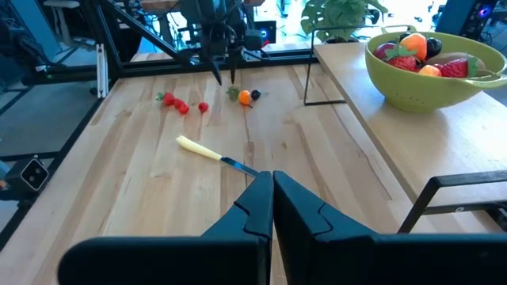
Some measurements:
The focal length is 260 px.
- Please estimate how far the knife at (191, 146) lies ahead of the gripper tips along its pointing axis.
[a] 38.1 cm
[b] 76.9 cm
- [a]
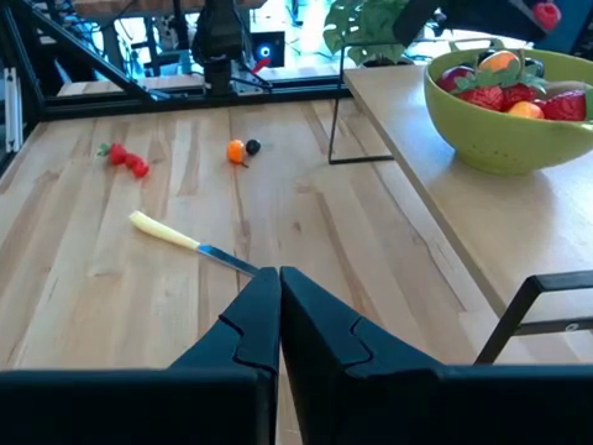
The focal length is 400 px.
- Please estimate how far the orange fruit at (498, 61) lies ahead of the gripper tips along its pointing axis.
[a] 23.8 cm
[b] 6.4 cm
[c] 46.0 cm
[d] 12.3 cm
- [a]
